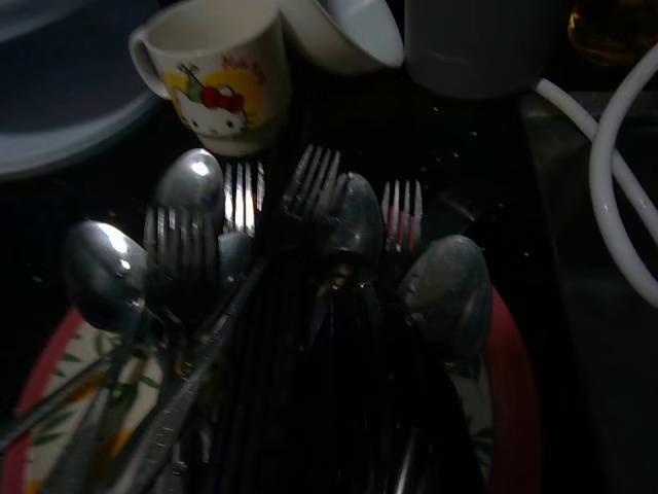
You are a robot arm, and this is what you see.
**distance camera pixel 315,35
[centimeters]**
27.1 cm

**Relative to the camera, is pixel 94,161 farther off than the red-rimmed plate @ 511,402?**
yes

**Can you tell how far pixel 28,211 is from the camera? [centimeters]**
28.7 cm

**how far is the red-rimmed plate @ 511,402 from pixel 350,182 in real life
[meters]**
0.127 m

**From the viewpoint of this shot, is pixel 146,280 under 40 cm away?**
yes

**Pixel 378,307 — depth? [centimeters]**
9.2 cm

